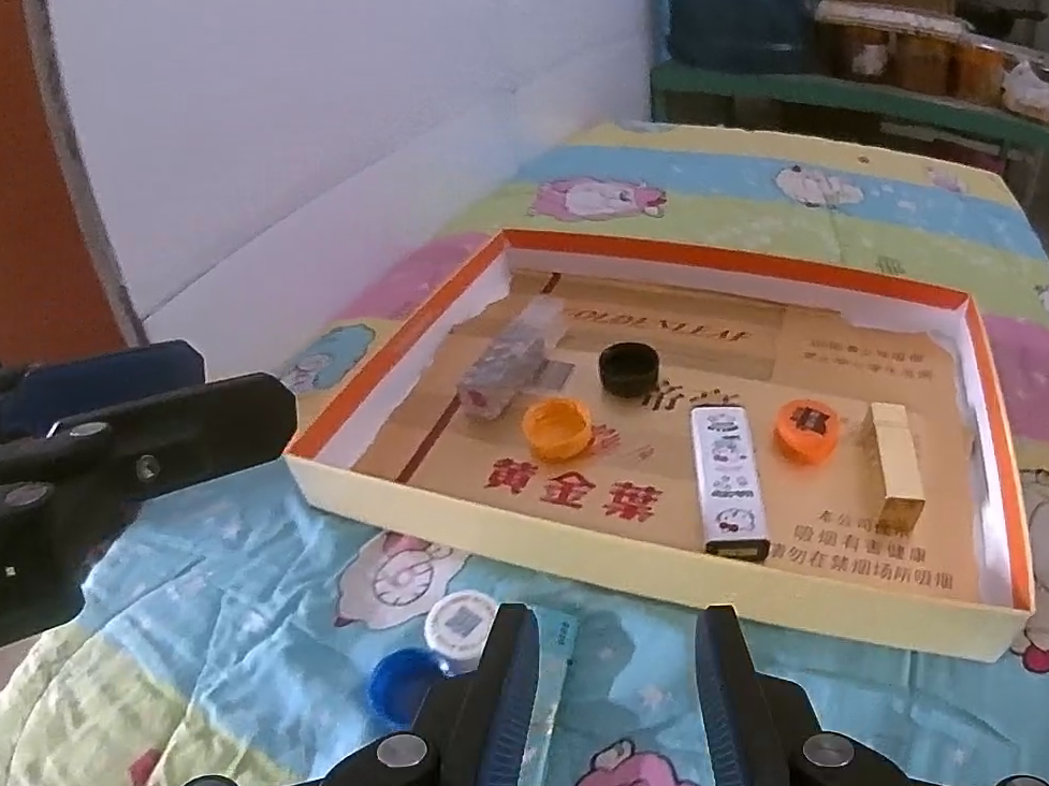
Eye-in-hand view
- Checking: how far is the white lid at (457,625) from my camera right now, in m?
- Estimated at 0.222 meters.
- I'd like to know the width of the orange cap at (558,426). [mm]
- 31 millimeters
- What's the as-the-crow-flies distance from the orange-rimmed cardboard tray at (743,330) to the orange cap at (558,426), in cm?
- 13.3 centimeters
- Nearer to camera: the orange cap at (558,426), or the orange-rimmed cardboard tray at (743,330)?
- the orange cap
